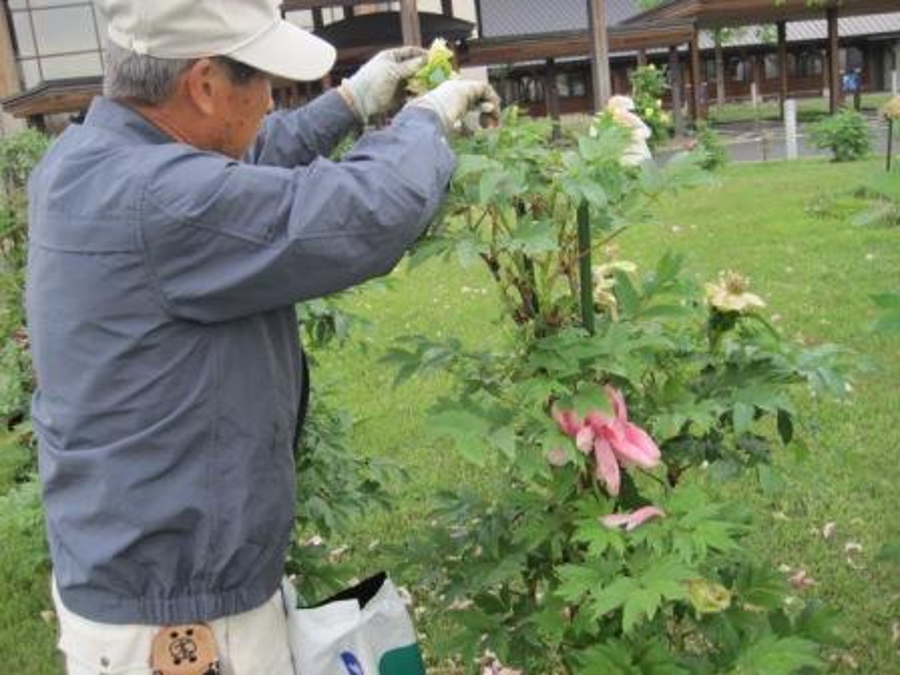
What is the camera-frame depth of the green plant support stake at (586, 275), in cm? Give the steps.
Edges: (582, 199), (588, 331)
True span across the view ≈ 22.7 cm
Span in the image = √((588 − 582)² + (331 − 199)²) = 132 px
Focal length ≈ 1130 px
Distance from the camera = focal length × true span ÷ span in the image = 1130 × 22.7 ÷ 132 = 194.3 cm
